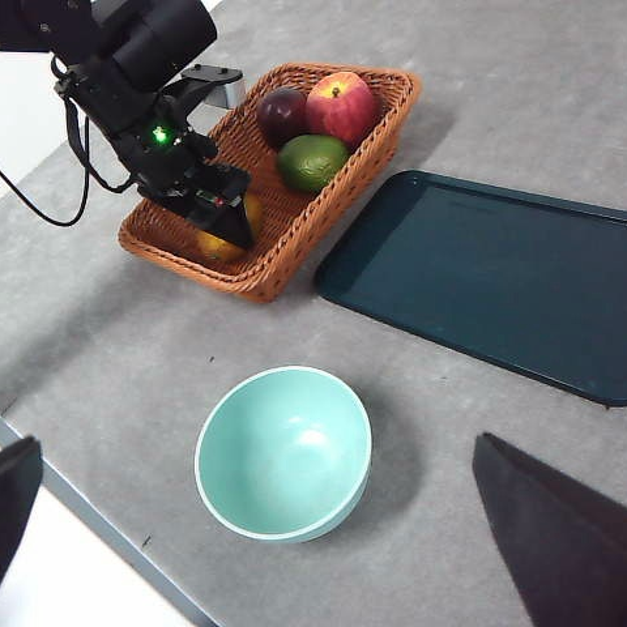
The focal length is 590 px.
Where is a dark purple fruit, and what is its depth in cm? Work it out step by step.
Location: (282, 116)
Edge pixels: (260, 127), (304, 104)
Size in the image = sqrt((304 - 260)**2 + (127 - 104)**2) = 50 px
Physical size ~ 5.2 cm
Distance = focal length * physical size / size in the image = 590 * 5.2 / 50 = 61.4 cm
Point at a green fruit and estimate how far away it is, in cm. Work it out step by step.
Location: (312, 160)
Edge pixels: (286, 184), (333, 137)
Size in the image = sqrt((333 - 286)**2 + (184 - 137)**2) = 66 px
Physical size ~ 6.1 cm
Distance = focal length * physical size / size in the image = 590 * 6.1 / 66 = 54.5 cm
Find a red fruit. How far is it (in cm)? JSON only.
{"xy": [341, 103], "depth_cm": 55.1}
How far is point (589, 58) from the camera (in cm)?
58.5
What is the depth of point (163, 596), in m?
0.411
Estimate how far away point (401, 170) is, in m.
0.580
